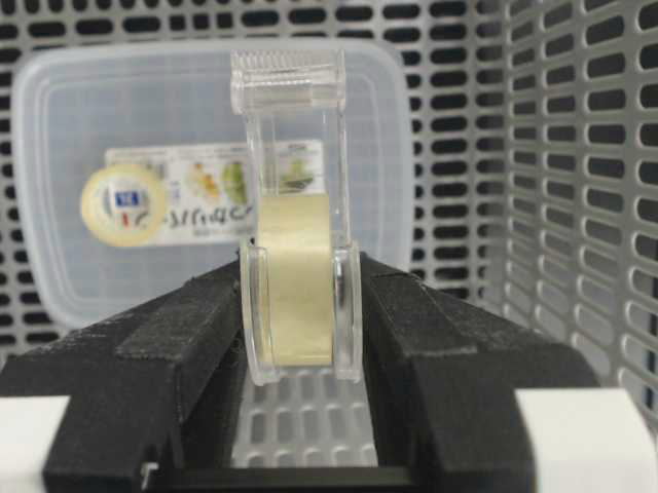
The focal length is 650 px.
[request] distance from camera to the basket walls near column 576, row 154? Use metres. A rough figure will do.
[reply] 0.33 m.
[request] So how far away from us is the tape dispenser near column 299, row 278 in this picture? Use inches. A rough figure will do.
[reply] 6 in.
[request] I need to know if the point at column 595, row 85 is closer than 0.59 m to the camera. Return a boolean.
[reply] True
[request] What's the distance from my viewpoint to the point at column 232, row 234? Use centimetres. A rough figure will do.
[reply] 35 cm.
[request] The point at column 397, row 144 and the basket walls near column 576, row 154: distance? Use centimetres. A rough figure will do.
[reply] 9 cm.
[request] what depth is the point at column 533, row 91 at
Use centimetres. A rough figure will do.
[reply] 37 cm.
